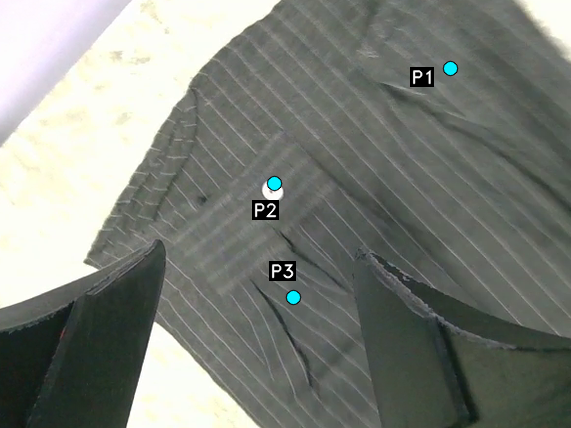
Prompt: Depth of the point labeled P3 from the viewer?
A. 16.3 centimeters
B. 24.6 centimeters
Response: B

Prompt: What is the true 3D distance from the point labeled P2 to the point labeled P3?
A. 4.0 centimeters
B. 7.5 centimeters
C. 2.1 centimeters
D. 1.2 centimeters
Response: B

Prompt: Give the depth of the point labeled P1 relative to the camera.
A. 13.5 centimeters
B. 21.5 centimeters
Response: B

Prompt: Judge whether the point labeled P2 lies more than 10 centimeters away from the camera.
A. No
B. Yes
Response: B

